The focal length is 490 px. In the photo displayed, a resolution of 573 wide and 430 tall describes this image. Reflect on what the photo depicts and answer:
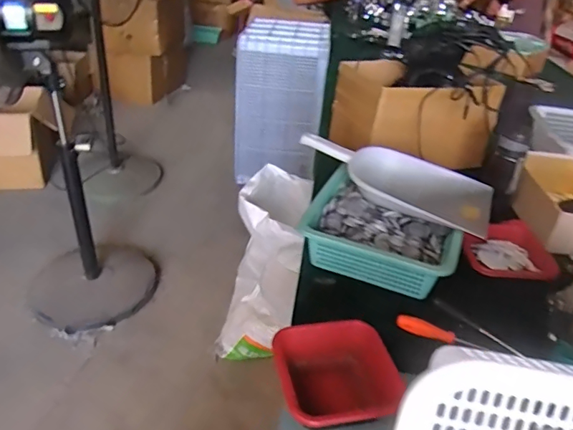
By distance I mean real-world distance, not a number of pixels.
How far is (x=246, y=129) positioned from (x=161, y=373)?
1.213 meters

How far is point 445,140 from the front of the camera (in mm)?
1221

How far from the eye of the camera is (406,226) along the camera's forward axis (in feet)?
3.010

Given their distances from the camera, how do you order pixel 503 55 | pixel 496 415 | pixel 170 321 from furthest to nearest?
pixel 170 321
pixel 503 55
pixel 496 415

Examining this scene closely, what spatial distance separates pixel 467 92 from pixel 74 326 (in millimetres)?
1357

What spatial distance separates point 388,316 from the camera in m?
0.849

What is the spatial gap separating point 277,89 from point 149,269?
0.987 meters

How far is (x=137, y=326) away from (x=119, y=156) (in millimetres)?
1190

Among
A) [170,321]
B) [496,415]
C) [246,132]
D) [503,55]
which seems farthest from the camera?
[246,132]

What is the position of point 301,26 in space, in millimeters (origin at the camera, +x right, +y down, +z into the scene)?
(76, -926, 2398)

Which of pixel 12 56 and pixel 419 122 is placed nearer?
pixel 419 122

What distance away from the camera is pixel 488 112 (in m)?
1.239

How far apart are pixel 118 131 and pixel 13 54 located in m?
1.471

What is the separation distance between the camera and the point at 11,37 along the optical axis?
4.175 feet

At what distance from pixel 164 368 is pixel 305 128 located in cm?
126.9

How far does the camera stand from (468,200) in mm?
970

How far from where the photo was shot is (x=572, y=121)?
1.482 metres

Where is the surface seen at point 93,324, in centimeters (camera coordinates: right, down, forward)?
(-63.3, 35.8, 159.6)

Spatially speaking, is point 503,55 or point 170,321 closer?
point 503,55

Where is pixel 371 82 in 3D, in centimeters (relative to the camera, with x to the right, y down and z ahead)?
(23.1, -36.2, 132.5)

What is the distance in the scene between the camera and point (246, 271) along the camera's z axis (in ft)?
4.995

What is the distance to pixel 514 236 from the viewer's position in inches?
37.12

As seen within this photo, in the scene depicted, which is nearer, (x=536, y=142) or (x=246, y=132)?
(x=536, y=142)
